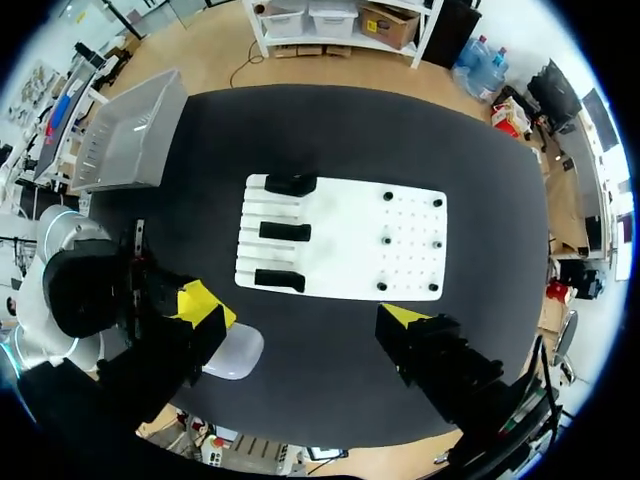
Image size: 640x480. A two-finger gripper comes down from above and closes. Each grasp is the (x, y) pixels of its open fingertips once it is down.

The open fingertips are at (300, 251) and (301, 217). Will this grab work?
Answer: Yes

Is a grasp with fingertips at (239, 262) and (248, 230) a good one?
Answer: No

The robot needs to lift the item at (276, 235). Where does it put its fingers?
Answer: [[285, 249], [289, 217]]

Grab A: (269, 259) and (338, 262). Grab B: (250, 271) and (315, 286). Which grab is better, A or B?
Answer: B

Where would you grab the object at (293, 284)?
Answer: [[281, 293], [283, 261]]

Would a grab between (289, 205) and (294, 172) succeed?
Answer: Yes

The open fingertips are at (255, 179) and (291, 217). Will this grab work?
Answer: No

